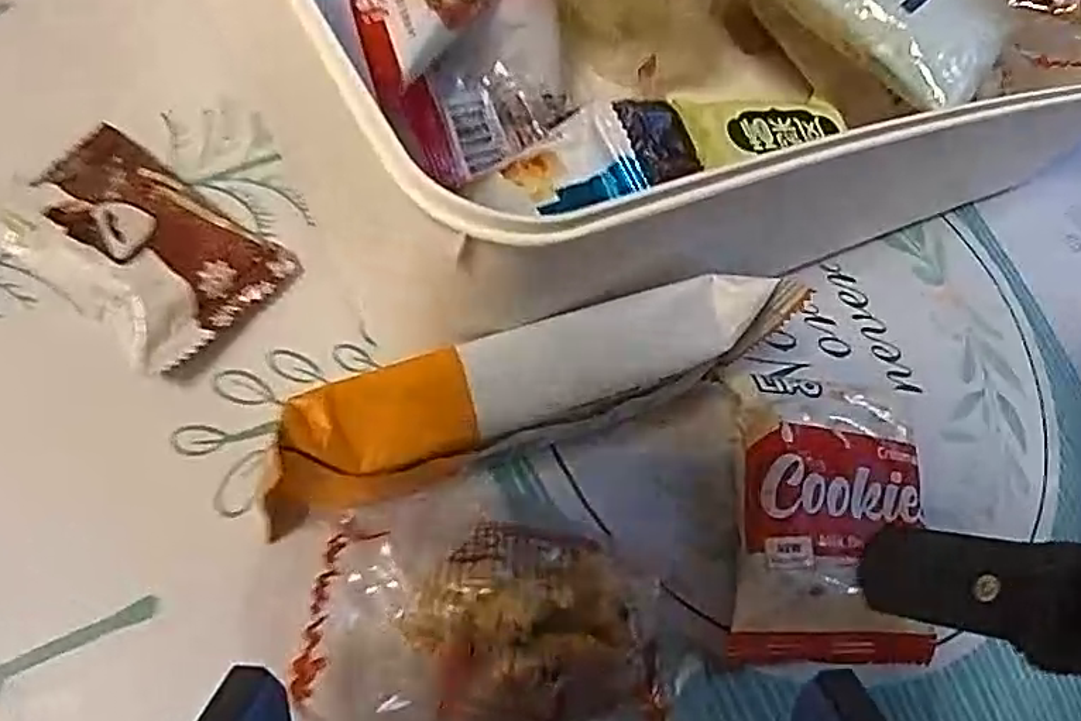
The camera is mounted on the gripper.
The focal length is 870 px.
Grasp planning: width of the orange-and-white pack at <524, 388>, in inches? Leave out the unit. 0.9
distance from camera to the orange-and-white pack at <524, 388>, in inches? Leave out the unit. 7.1
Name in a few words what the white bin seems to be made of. Smooth, rigid plastic
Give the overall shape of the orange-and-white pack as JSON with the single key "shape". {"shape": "long and narrow"}
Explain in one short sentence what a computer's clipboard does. It temporarily holds copied or cut data so that it can be pasted elsewhere.
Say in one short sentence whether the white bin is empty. No, the white bin has several packets in it.
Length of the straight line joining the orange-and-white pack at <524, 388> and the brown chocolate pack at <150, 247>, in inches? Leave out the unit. 4.1
